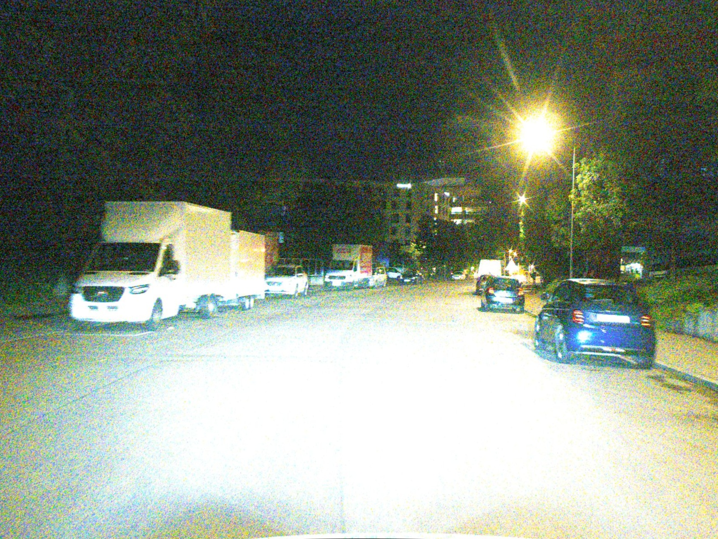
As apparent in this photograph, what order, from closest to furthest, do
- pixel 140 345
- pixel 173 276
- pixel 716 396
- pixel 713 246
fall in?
1. pixel 716 396
2. pixel 140 345
3. pixel 173 276
4. pixel 713 246

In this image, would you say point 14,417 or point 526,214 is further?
point 526,214

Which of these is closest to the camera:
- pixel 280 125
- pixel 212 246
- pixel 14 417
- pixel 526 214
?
pixel 14 417

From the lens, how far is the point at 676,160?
24861 millimetres

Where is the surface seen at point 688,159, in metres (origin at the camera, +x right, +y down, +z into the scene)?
(11.06, -3.51, 24.28)

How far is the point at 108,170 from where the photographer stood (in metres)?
22.5

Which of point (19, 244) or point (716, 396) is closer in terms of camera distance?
point (716, 396)

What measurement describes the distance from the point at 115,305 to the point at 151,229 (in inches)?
96.3

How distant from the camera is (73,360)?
12202mm

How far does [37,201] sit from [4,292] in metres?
4.01

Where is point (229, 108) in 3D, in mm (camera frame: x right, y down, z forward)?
(-5631, -6669, 31401)

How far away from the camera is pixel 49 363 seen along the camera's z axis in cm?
1176

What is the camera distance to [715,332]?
671 inches

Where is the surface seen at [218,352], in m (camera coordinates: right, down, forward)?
(-2.60, 1.47, 13.44)

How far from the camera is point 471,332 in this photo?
19495 mm

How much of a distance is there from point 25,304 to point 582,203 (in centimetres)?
2666

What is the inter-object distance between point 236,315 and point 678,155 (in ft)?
51.4

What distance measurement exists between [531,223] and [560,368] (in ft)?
158

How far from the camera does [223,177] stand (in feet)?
110

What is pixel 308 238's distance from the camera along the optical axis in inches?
2363

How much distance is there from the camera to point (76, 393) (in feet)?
29.1

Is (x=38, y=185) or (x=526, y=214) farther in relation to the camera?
(x=526, y=214)

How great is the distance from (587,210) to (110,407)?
3127 centimetres
